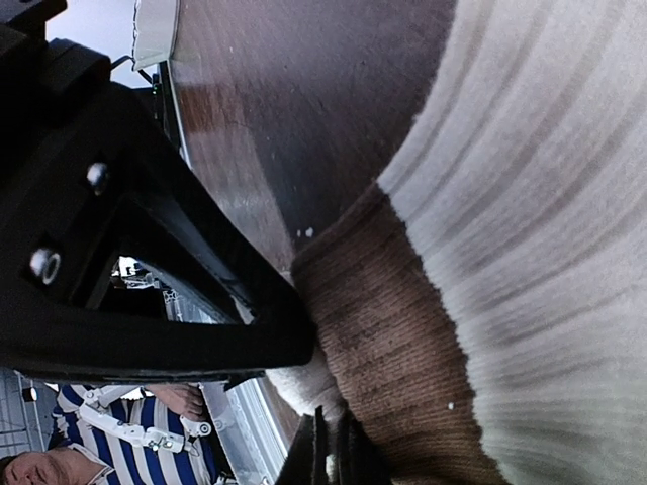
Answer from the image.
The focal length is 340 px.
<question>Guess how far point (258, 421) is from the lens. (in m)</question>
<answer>0.209 m</answer>
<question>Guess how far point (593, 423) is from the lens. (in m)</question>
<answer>0.033 m</answer>
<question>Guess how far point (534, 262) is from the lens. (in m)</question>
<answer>0.039 m</answer>
